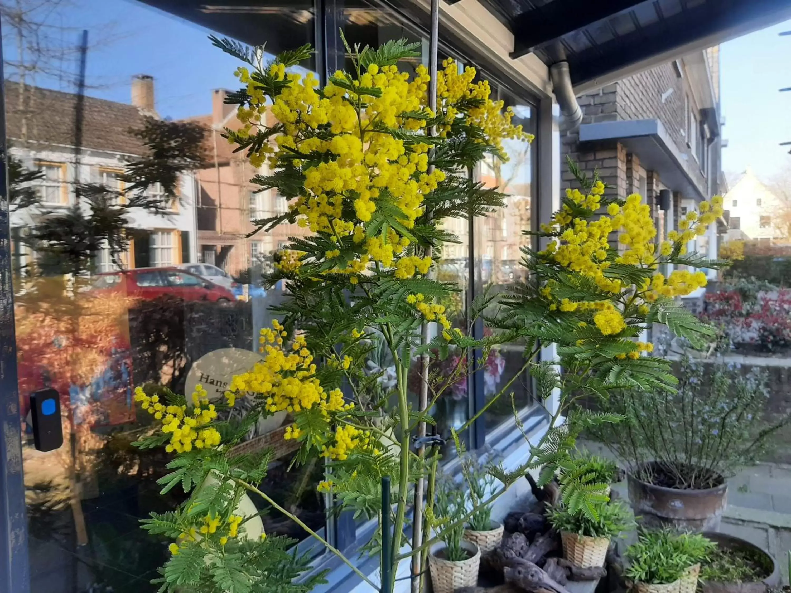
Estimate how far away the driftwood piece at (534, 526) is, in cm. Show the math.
Edge pixels: (517, 526), (546, 526)
True size ≈ 13.9 cm
Apparent size = 546 − 517 = 29 px
Focal length ≈ 540 px
Distance from the camera = focal length × true size / apparent size = 540 × 13.9 / 29 = 258.8 cm
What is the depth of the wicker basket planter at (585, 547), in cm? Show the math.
Edge pixels: (561, 542), (610, 542)
True size ≈ 20.2 cm
Apparent size = 610 − 561 = 49 px
Distance from the camera = focal length × true size / apparent size = 540 × 20.2 / 49 = 222.6 cm
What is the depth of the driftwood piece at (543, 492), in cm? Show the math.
Edge pixels: (526, 480), (558, 480)
True size ≈ 16.2 cm
Apparent size = 558 − 526 = 32 px
Distance from the camera = focal length × true size / apparent size = 540 × 16.2 / 32 = 273.4 cm
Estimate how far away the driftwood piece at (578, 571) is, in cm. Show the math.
Edge pixels: (558, 564), (606, 573)
True size ≈ 20.1 cm
Apparent size = √((606 − 558)² + (573 − 564)²) = 49 px
Distance from the camera = focal length × true size / apparent size = 540 × 20.1 / 49 = 221.5 cm
